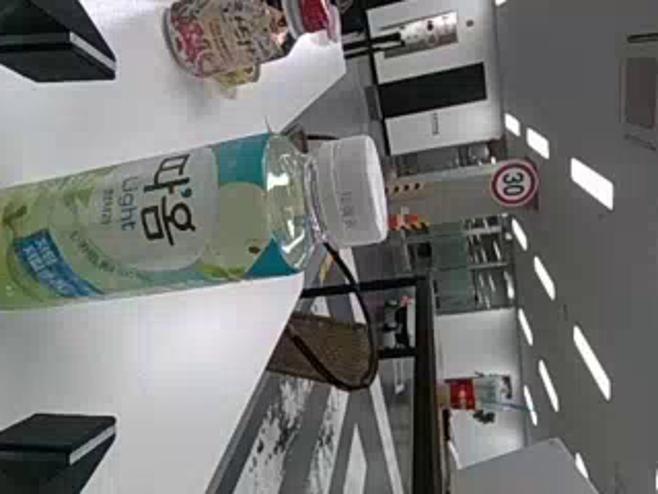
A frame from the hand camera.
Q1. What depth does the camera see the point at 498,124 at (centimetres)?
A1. Approximately 821.3cm

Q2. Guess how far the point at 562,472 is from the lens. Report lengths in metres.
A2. Approximately 0.841m

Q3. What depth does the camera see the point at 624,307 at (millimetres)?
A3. Approximately 4256mm

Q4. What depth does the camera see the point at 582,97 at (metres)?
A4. Approximately 4.505m

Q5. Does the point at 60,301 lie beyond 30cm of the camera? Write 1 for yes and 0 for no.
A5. 0

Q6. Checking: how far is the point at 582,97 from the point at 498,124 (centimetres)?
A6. Approximately 382.2cm

